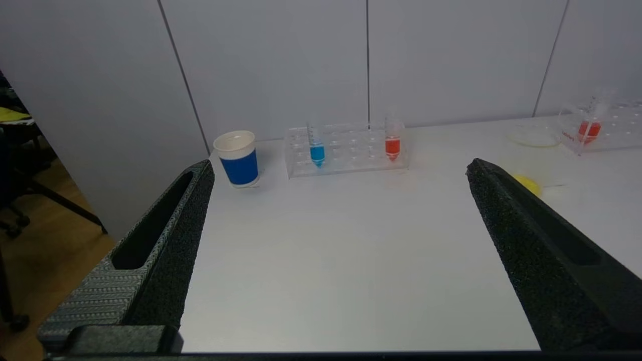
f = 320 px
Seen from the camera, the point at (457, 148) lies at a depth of 682 millimetres.
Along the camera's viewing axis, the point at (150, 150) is 850 millimetres out.
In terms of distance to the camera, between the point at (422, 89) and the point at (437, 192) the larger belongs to the point at (422, 89).
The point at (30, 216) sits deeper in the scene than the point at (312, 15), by 1384 millimetres.
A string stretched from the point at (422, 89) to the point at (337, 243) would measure 439 millimetres.
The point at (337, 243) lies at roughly 493 millimetres from the camera.
